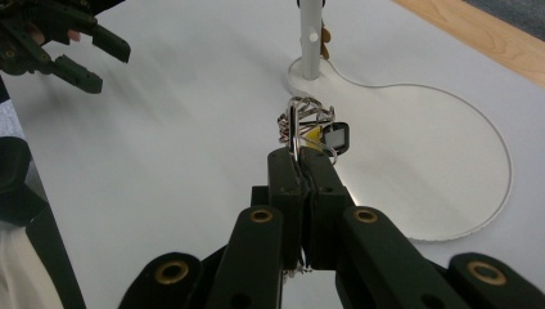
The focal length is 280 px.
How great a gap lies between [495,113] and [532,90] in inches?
2.04

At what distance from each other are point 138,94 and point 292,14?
0.791 feet

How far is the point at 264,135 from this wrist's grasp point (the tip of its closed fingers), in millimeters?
209

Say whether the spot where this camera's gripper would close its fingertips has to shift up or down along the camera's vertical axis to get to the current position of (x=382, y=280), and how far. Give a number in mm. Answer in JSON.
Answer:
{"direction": "down", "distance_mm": 17}

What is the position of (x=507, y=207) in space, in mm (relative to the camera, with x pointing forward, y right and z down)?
(253, 214, 49)

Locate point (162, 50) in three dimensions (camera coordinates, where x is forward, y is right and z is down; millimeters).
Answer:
(400, -157, -148)

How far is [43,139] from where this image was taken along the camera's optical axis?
359mm

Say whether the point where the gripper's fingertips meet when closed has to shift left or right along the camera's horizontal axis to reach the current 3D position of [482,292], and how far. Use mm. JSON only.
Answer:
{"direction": "right", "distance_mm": 29}

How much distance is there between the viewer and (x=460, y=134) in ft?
0.905

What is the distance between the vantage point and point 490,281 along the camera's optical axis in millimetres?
53

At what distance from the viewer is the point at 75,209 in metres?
0.311

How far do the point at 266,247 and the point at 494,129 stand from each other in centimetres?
30.9

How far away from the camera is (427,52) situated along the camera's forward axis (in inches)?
13.37

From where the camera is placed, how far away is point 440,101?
0.968ft

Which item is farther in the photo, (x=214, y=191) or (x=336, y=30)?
(x=336, y=30)

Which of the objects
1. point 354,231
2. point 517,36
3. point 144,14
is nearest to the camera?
point 354,231

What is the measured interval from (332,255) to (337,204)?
15mm

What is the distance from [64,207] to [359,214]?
35.5 cm

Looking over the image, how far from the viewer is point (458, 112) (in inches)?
11.27

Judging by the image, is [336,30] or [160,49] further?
[160,49]

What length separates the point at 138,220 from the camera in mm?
295

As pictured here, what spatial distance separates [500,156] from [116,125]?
1.395 ft

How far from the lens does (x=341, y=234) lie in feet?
0.243

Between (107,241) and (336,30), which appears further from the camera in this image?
(336,30)

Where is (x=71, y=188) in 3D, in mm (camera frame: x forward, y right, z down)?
(323, -234, 40)

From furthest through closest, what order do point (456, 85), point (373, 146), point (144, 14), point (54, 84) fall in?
point (144, 14) → point (54, 84) → point (456, 85) → point (373, 146)

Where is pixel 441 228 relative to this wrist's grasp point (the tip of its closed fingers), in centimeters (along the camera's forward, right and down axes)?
(12.9, 13.9, 5.8)
